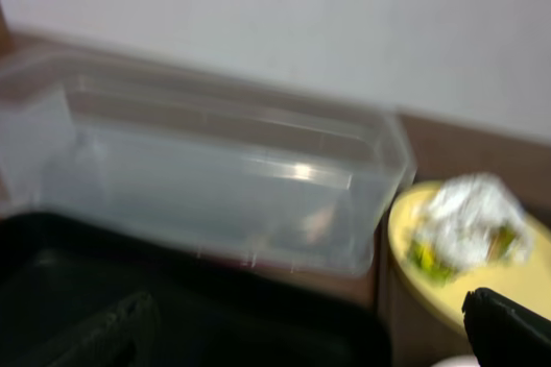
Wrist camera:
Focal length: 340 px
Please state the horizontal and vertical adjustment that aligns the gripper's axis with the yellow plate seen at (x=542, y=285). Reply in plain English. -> To center the yellow plate seen at (x=542, y=285) on the tool axis, the gripper moves 0.221 m to the right and 0.150 m down.
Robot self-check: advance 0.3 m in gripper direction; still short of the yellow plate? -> No
